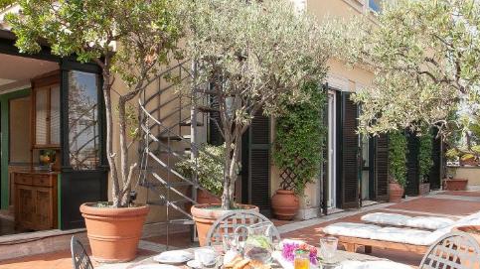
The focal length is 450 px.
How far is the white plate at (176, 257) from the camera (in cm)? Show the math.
Edges: (154, 256), (193, 256)
Real span ≈ 20.9 cm
Span in pixels = 193 - 154 = 39 px
Depth = focal length · real span / span in pixels = 450 · 20.9 / 39 = 241.2 cm
